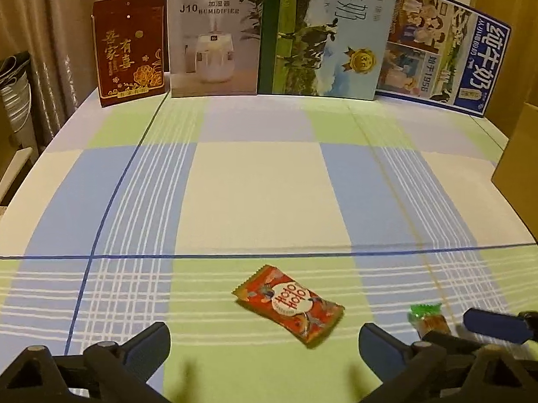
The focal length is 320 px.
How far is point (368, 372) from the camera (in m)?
0.194
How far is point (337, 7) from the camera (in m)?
0.363
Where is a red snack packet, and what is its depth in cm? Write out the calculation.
Location: (269, 291)
Edges: (250, 277), (330, 329)
Apparent size = sqrt((330 - 250)^2 + (329 - 277)^2) = 95 px
True size: about 6.7 cm
Distance from the camera = focal length * true size / apparent size = 320 * 6.7 / 95 = 22.6 cm
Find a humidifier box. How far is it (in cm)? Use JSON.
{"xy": [214, 16], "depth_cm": 35.8}
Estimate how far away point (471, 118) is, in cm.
52.2
